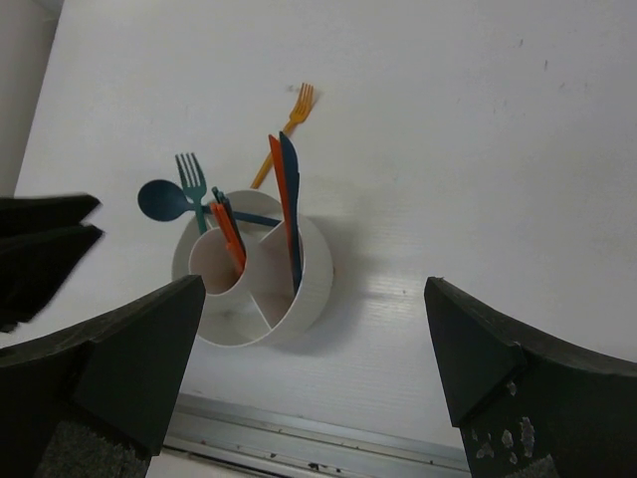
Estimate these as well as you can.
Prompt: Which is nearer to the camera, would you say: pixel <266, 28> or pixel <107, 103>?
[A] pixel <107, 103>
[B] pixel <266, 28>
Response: [B] pixel <266, 28>

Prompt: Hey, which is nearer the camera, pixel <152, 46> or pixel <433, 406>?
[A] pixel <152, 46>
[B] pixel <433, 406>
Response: [B] pixel <433, 406>

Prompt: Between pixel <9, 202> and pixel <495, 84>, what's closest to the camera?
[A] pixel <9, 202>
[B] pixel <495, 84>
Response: [A] pixel <9, 202>

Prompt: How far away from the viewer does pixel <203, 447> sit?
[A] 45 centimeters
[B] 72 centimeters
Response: [A] 45 centimeters

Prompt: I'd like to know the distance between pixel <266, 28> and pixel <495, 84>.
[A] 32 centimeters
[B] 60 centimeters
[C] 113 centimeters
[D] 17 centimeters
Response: [A] 32 centimeters

